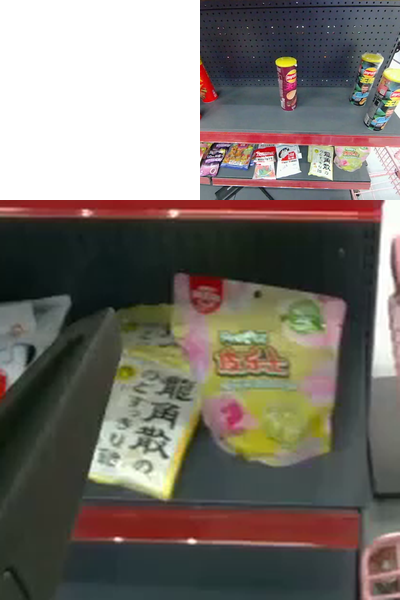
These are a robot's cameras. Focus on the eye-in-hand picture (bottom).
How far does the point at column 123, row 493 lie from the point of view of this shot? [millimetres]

It's roughly 699 millimetres from the lens.

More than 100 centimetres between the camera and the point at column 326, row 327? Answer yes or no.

No.

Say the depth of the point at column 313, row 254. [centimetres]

Somewhere near 75.0 centimetres.

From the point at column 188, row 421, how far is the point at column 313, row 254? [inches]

Straight line: 9.9 inches.

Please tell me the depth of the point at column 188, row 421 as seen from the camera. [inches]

Estimated at 28.4 inches.

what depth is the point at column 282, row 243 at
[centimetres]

Maybe 74.6 centimetres.

